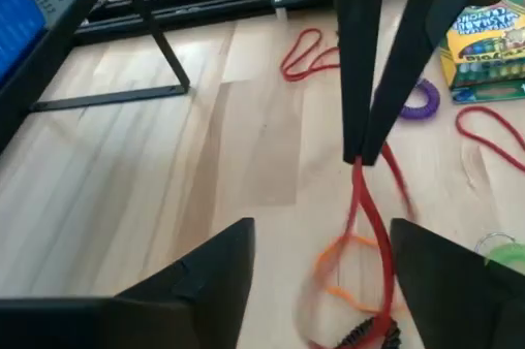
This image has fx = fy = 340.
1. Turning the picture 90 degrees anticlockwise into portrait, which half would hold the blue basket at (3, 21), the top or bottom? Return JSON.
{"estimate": "bottom"}
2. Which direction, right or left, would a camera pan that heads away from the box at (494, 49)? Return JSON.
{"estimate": "left"}
